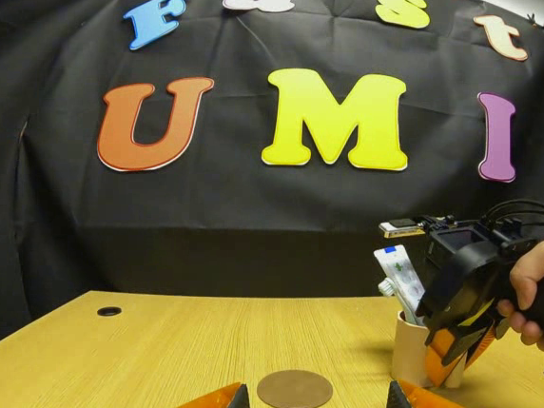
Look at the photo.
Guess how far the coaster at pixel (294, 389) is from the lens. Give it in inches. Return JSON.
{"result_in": 11.1}
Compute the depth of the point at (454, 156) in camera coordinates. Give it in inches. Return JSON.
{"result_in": 26.6}
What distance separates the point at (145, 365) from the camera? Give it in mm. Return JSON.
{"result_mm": 327}
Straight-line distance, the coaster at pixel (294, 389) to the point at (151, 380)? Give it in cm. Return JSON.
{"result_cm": 17.7}
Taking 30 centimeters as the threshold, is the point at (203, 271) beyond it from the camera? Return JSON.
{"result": true}
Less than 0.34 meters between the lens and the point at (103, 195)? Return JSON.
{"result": false}
